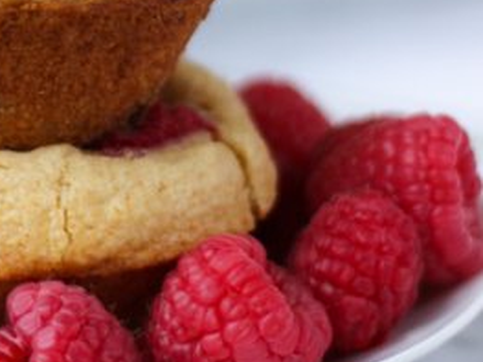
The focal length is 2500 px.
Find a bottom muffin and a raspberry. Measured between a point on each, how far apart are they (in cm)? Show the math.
Bottom muffin: at (13, 203), depth ≈ 32.7 cm
Raspberry: at (232, 326), depth ≈ 31.0 cm
Gap across the image ≈ 3.0 cm
Depth gap = 32.7 - 31.0 = 1.7 cm
Total distance = √(gap across the image² + depth gap²) = √(3.0² + 1.7²) = 3.4 cm
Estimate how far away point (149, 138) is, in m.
0.341
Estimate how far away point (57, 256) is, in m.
0.325
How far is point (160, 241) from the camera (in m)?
0.329
